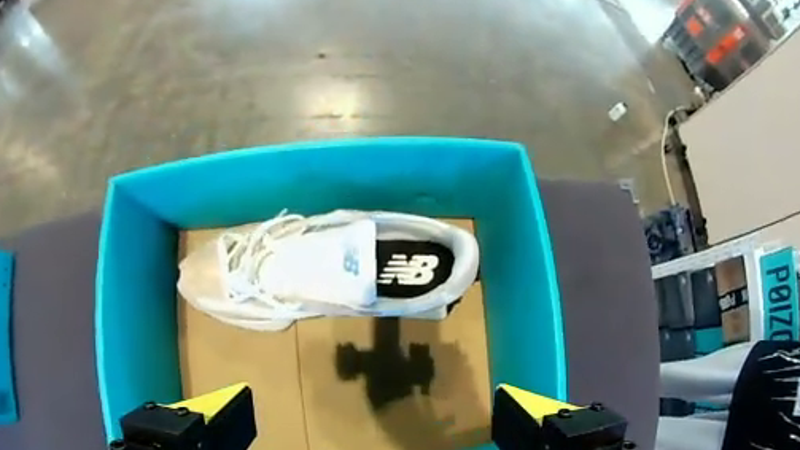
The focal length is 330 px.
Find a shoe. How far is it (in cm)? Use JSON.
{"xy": [291, 267], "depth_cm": 25.7}
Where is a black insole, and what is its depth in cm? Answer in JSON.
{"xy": [414, 267], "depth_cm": 32.2}
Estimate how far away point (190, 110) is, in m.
1.253
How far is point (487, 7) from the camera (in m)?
1.577
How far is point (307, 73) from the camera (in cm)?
133.5
